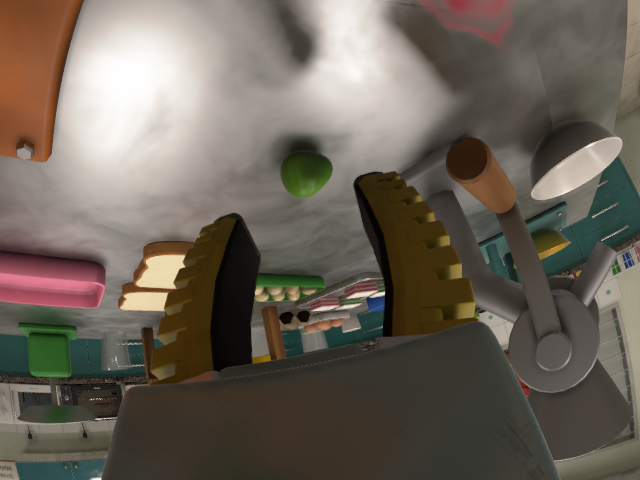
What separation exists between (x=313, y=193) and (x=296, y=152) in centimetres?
2.7

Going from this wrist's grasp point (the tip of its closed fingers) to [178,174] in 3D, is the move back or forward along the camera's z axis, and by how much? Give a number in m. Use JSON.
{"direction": "forward", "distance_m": 0.039}

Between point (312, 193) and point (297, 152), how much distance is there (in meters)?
0.026

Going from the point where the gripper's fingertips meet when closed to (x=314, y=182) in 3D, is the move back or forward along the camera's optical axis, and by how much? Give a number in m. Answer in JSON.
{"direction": "forward", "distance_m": 0.037}

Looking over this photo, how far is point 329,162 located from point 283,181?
0.100 feet

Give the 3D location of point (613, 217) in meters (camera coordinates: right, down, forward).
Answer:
(1.696, -0.130, 1.206)

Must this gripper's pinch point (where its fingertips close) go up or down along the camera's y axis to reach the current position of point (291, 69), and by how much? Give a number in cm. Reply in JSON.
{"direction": "up", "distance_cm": 7.3}

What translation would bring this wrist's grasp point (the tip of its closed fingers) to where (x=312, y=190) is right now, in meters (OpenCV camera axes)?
(0.003, -0.023, 0.040)

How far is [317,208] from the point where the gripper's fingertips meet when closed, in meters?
0.130

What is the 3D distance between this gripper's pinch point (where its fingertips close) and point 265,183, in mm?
87

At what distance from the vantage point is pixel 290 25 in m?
0.106

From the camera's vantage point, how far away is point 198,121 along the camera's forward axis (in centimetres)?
14.4

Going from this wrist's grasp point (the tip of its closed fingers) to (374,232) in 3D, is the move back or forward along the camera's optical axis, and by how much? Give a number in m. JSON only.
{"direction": "back", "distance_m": 0.040}

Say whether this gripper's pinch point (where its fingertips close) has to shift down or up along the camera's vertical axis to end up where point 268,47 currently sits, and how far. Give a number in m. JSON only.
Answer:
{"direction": "up", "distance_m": 0.076}

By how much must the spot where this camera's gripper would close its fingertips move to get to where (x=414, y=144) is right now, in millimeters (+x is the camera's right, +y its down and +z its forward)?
(75, -62, 66)

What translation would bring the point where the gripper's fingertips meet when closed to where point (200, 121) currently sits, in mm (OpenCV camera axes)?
(-55, -55, 4)

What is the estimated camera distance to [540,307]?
14.5 centimetres

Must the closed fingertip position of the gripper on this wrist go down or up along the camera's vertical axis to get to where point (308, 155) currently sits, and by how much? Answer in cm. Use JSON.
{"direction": "up", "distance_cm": 4.3}

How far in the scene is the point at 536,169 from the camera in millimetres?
216

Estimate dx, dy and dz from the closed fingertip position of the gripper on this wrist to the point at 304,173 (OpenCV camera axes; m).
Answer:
(-0.002, -0.032, 0.035)
